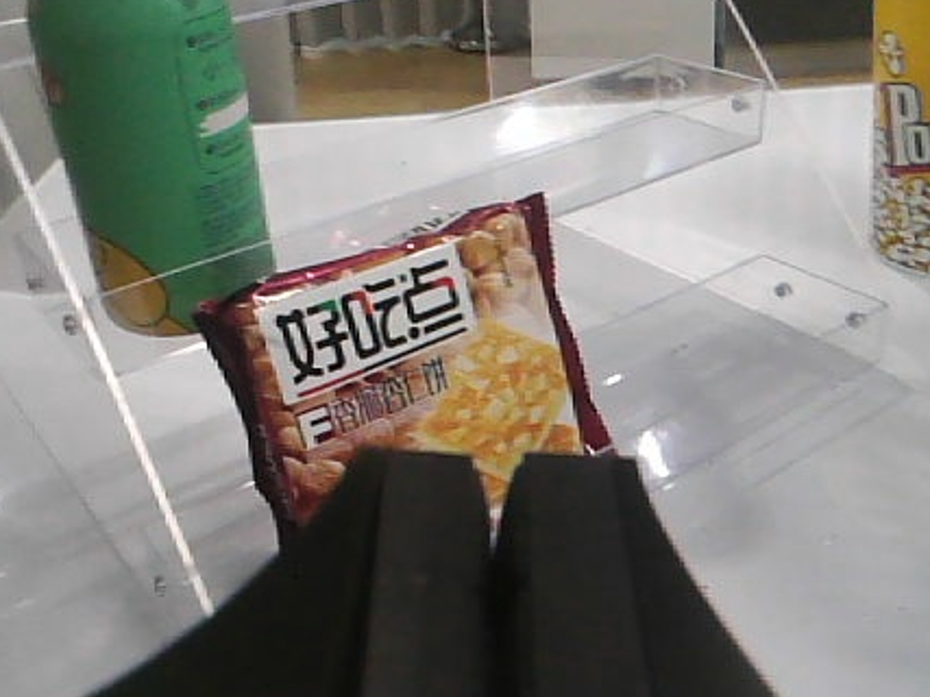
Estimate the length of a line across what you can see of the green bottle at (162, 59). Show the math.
True size ≈ 6.4 cm
Edges: (44, 86), (235, 44)
Size in pixels = √((235 - 44)² + (86 - 44)²) = 196 px
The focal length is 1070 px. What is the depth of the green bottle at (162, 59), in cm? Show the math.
Distance from the camera = focal length · true size / size in pixels = 1070 · 6.4 / 196 = 34.9 cm
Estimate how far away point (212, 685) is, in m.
0.07
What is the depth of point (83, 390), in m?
0.56
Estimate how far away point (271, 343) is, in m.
0.35
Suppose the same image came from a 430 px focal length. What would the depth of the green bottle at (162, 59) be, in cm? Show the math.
Distance from the camera = focal length · true size / size in pixels = 430 · 6.4 / 196 = 14.0 cm
